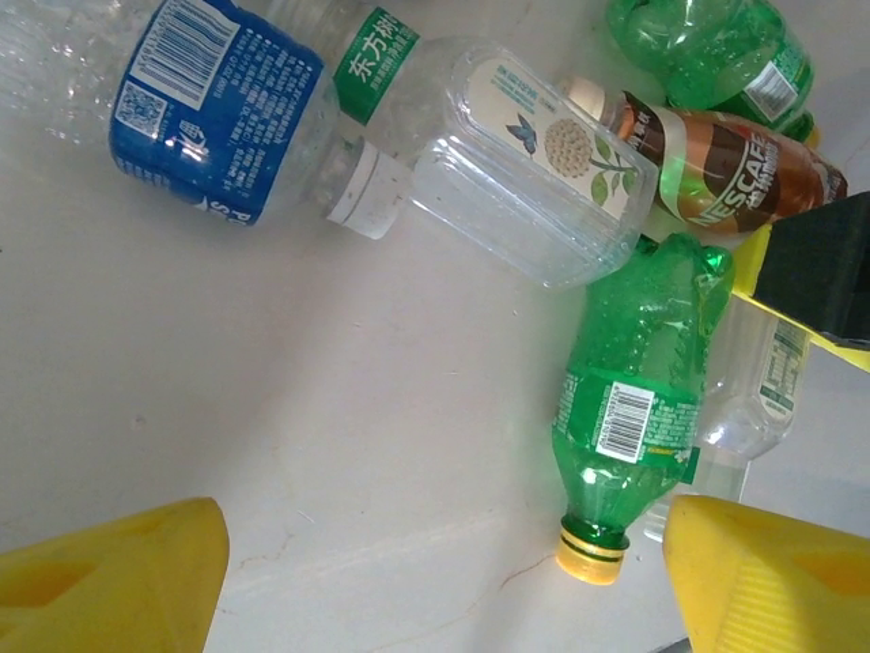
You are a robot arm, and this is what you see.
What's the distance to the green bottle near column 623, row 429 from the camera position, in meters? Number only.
0.219
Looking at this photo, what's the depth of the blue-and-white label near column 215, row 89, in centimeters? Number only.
14.7
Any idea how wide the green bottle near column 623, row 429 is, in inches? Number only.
2.2
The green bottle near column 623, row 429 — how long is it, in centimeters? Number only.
16.1
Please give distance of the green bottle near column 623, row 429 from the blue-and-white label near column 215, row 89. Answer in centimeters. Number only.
18.9
